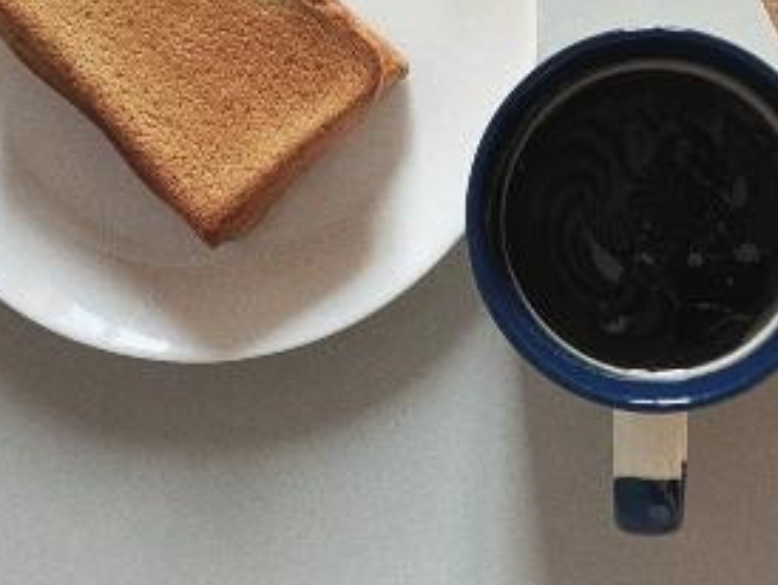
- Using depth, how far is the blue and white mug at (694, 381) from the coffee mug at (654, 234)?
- 3.8 cm
